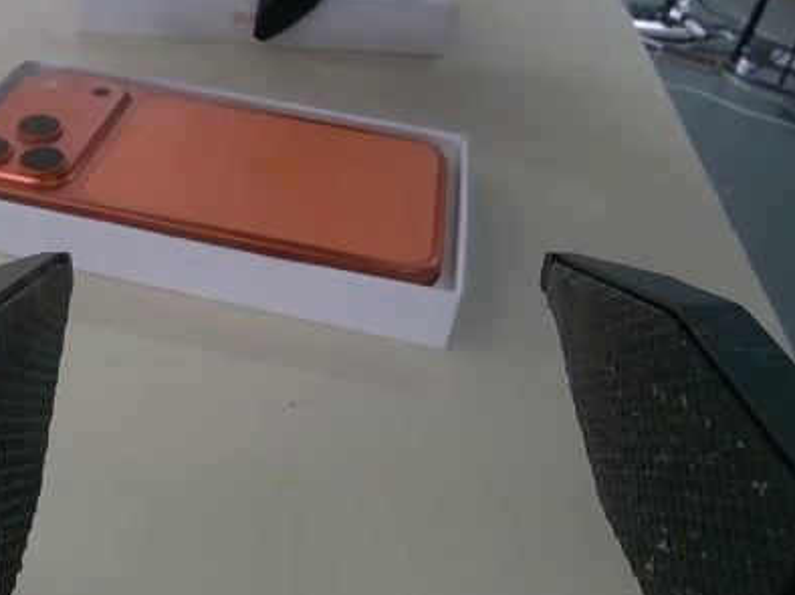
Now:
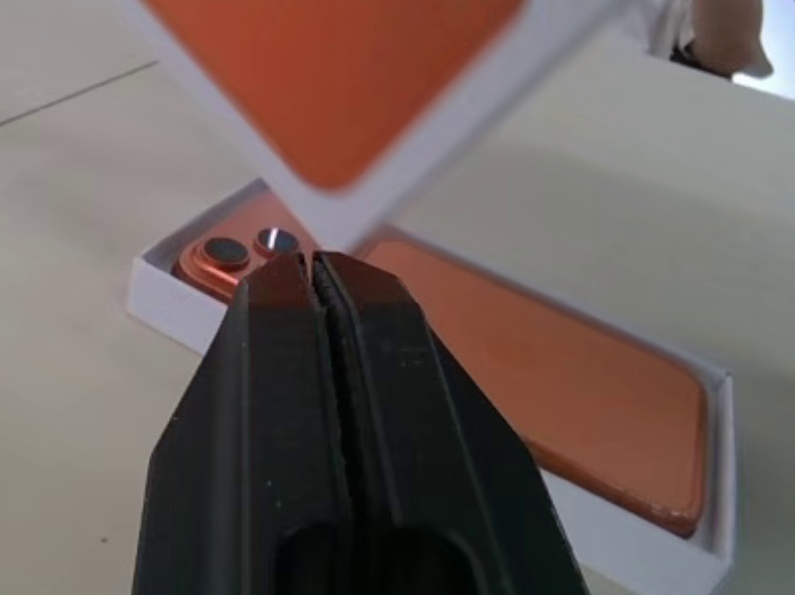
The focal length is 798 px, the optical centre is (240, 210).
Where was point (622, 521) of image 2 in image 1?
[375, 286]
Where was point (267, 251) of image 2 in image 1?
[28, 137]
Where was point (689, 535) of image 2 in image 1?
[433, 281]
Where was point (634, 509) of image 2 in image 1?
[384, 273]
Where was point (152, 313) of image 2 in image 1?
out of view
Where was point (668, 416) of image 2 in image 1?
[412, 187]
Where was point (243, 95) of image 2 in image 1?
moved
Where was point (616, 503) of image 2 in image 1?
[370, 272]
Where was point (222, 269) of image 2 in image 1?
out of view
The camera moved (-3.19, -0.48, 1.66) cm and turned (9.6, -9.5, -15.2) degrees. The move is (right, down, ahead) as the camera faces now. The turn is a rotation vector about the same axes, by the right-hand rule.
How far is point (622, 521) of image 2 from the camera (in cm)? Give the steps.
In image 1: (375, 286)
Lens distortion: small
Without the rotation = (375, 286) rotated by (-9.6, 9.5, 15.2) degrees = (477, 484)
Disparity in x = 477 − 622 = -145 px
Pixels from centre = 477 − 240 = 237 px
Depth = (focal length × move right − pixels from centre × move ahead) ÷ disparity = (798 × (-3.19) − 237 × 1.66) ÷ (-145) = (-2545.62 − 393.42) ÷ (-145) = -2939.04 ÷ (-145) = 20.3 cm
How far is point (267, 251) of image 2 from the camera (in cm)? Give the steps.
In image 1: (28, 137)
Lens distortion: small
Without the rotation = (28, 137) rotated by (-9.6, 9.5, 15.2) degrees = (173, 236)
Disparity in x = 173 − 267 = -94 px
Pixels from centre = 173 − 240 = -67 px
Depth = (focal length × move right − pixels from centre × move ahead) ÷ disparity = (798 × (-3.19) − (-67) × 1.66) ÷ (-94) = (-2545.62 − (-111.22)) ÷ (-94) = -2434.4 ÷ (-94) = 25.9 cm
